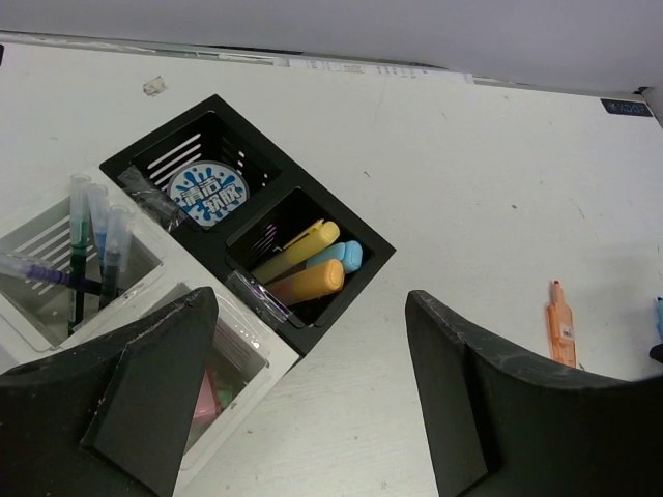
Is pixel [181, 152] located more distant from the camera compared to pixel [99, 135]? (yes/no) No
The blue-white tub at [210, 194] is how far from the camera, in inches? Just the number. 12.6
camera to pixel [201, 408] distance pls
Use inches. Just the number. 10.8
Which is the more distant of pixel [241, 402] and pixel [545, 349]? pixel [545, 349]
